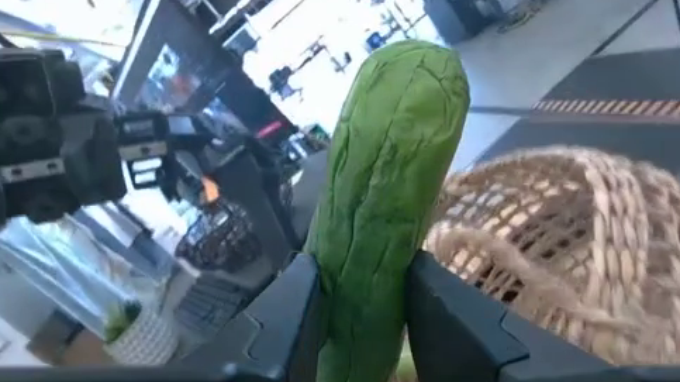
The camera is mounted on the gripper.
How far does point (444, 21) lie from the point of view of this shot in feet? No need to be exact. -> about 15 feet
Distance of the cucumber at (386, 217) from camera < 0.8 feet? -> yes
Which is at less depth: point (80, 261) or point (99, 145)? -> point (99, 145)
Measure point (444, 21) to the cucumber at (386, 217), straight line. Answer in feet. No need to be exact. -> about 16 feet
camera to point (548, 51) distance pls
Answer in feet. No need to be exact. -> about 11 feet
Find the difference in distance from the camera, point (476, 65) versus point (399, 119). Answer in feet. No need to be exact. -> about 13 feet
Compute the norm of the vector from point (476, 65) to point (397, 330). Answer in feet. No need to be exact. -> about 14 feet
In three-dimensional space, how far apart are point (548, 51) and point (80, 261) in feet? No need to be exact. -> about 15 feet
